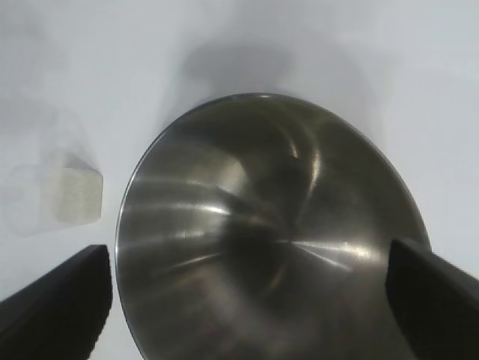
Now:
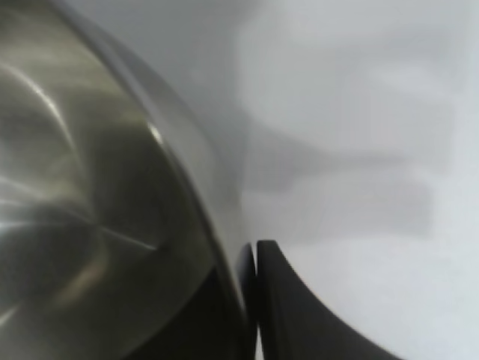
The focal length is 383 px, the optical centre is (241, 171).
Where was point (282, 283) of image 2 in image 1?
on the gripper
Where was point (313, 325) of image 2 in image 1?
on the gripper
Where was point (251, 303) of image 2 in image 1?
on the gripper
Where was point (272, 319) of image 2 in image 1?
on the gripper
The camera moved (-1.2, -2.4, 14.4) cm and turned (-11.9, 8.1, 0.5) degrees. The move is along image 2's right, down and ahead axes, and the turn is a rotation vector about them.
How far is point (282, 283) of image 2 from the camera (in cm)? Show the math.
Match in image 1: it moves with the camera, so can't triangulate
Estimated depth ≈ 9.1 cm
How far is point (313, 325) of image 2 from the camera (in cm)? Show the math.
Match in image 1: it moves with the camera, so can't triangulate
Estimated depth ≈ 7.3 cm
